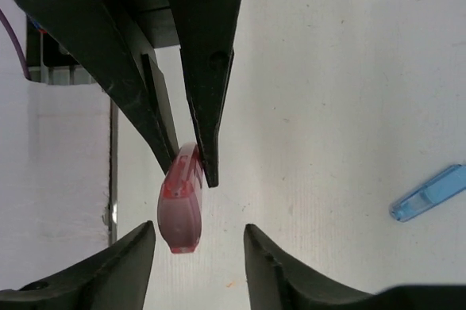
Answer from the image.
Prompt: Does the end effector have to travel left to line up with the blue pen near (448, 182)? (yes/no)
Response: No

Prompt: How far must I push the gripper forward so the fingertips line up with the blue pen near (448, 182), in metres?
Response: 0.131 metres

